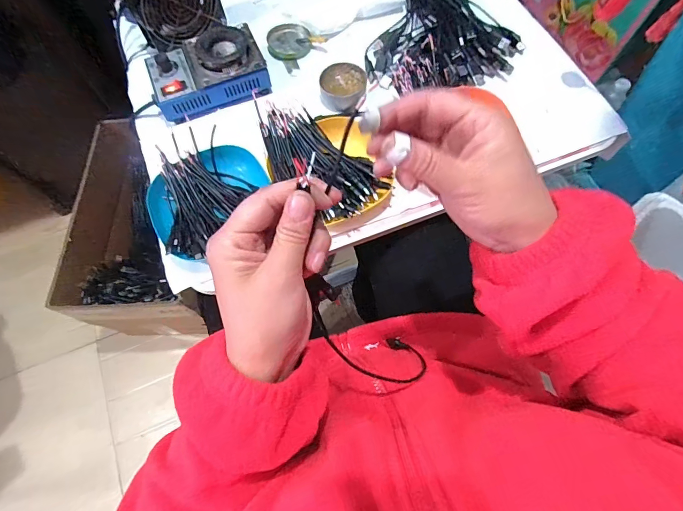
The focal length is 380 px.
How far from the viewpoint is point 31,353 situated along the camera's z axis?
0.997 m

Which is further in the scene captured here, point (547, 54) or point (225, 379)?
point (547, 54)

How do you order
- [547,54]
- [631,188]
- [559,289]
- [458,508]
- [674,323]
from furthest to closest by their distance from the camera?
[631,188] > [547,54] > [674,323] > [559,289] > [458,508]

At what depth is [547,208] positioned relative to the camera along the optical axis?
0.246 m

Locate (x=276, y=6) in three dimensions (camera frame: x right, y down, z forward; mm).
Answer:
(-103, -394, 606)

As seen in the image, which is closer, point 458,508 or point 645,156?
point 458,508

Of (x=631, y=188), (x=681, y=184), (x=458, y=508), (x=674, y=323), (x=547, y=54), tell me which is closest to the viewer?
(x=458, y=508)

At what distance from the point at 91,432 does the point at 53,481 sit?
117 millimetres

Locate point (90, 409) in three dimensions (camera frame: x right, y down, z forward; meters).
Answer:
(-0.642, 0.395, 0.982)

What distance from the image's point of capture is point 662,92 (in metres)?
0.668

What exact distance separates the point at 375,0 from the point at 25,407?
114.3 centimetres

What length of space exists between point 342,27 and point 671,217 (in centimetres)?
59.1

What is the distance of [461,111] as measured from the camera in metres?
0.236

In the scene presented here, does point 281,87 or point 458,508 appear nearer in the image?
point 458,508

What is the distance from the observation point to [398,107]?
24.1 cm

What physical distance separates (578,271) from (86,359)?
113.1cm

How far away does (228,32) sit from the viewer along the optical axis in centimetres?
50.4

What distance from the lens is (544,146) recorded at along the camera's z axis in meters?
0.544

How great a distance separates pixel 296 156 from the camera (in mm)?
461

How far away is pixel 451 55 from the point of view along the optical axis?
1.656 feet

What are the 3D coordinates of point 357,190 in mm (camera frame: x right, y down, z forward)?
(18, -75, 444)

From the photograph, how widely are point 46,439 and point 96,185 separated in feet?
2.013

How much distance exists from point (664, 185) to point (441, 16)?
56.9 cm
